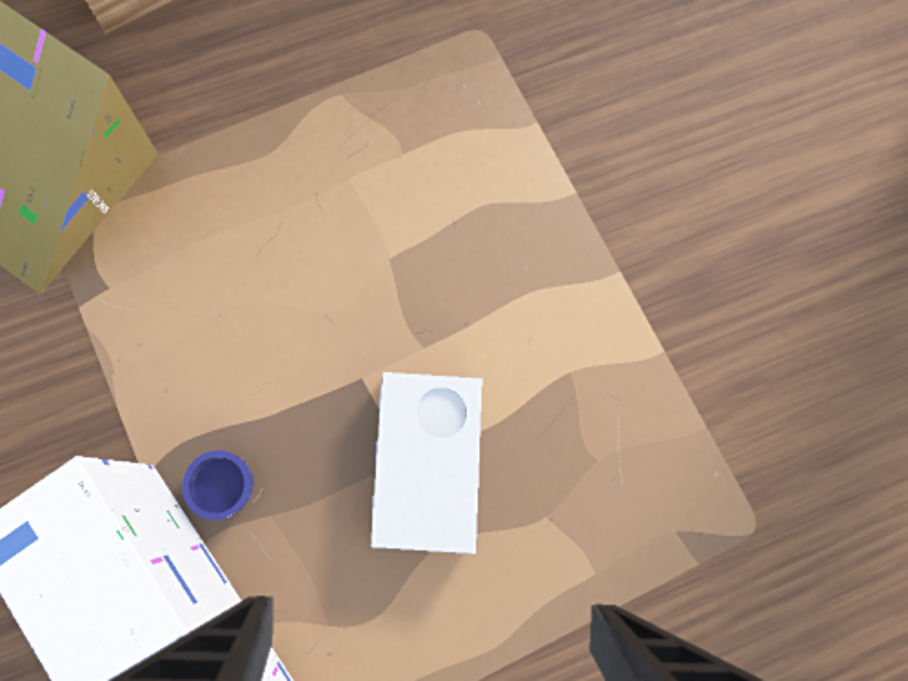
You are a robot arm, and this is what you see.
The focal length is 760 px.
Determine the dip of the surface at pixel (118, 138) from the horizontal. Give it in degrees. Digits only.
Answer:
90
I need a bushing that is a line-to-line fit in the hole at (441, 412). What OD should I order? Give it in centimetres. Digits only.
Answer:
2.3
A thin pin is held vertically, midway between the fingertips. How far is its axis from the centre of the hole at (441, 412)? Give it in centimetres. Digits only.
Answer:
6.6
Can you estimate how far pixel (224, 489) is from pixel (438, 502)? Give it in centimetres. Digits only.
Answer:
10.5
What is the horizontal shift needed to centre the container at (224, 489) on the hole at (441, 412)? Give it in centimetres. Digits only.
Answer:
11.0
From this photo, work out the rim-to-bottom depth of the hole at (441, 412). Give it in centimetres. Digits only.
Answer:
0.4
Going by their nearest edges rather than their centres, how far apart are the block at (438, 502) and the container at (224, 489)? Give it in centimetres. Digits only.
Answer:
5.8
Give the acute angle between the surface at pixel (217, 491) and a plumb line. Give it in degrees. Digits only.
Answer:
90
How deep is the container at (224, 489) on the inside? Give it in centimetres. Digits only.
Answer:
1.1
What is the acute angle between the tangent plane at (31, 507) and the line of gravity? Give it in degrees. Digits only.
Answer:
90
